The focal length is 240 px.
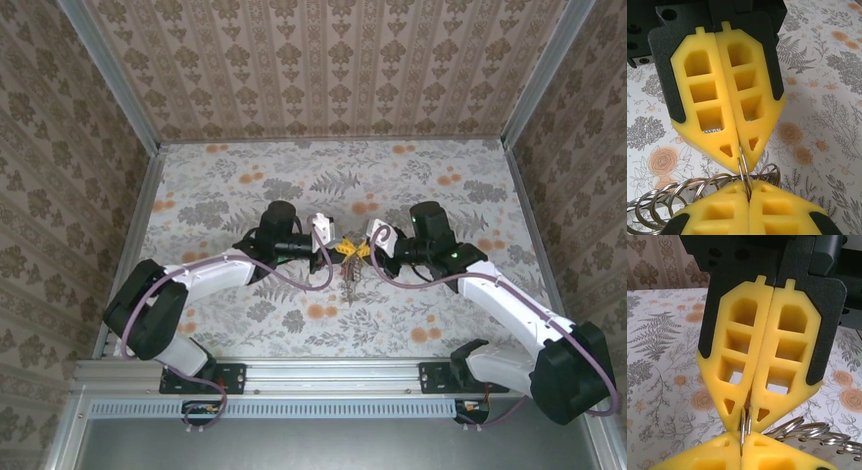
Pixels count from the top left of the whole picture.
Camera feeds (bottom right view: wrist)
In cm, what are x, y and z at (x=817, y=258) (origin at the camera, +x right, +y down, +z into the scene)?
(2.7, -3.5, 9.0)

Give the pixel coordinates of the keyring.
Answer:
(745,430)

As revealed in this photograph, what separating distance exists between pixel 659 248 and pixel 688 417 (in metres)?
0.46

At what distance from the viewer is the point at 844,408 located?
1.034ft

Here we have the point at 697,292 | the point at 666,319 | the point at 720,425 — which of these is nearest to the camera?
the point at 720,425

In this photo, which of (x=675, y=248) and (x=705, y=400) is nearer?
(x=705, y=400)

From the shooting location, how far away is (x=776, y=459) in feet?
0.24

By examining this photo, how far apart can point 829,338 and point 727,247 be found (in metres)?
0.06

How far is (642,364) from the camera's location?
0.39 m

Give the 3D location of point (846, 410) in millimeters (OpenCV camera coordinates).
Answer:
(131, 76, 312)

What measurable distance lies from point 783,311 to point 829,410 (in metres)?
0.25

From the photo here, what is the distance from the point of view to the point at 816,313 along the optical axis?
0.09m

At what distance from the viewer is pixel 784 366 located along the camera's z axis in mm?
94

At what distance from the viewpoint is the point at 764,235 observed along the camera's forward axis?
96 mm

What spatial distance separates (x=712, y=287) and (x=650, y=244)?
58.3 cm

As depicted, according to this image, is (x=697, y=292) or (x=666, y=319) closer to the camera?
(x=666, y=319)

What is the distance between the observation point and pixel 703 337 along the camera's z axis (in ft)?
0.33

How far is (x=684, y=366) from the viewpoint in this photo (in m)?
0.38
